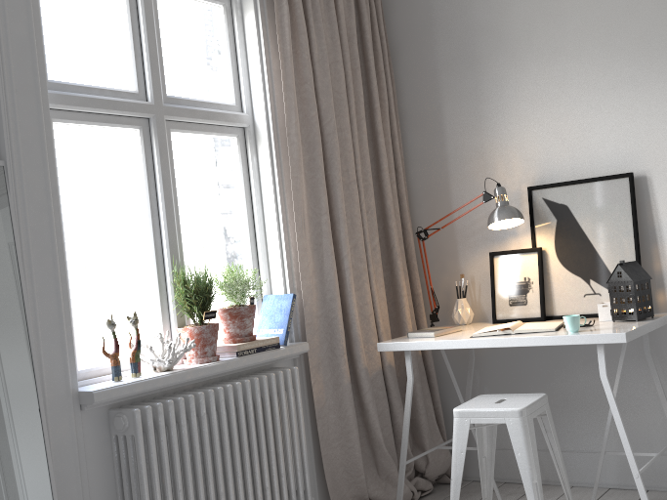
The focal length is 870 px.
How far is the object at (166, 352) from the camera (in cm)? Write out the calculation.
Edges: (131, 352), (193, 348)
True size ≈ 22.0 cm
Size in the image = √((193 − 131)² + (352 − 348)²) = 62 px
Distance = focal length × true size / size in the image = 870 × 22.0 / 62 = 308.7 cm
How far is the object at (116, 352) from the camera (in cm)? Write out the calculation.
Edges: (108, 319), (117, 382)
True size ≈ 21.1 cm
Size in the image = √((117 − 108)² + (382 − 319)²) = 64 px
Distance = focal length × true size / size in the image = 870 × 21.1 / 64 = 286.8 cm
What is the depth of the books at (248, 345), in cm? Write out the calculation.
Edges: (216, 348), (279, 342)
True size ≈ 25.0 cm
Size in the image = √((279 − 216)² + (348 − 342)²) = 63 px
Distance = focal length × true size / size in the image = 870 × 25.0 / 63 = 345.2 cm
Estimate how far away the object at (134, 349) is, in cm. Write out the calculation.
Edges: (133, 313), (137, 377)
True size ≈ 22.0 cm
Size in the image = √((137 − 133)² + (377 − 313)²) = 64 px
Distance = focal length × true size / size in the image = 870 × 22.0 / 64 = 299.1 cm
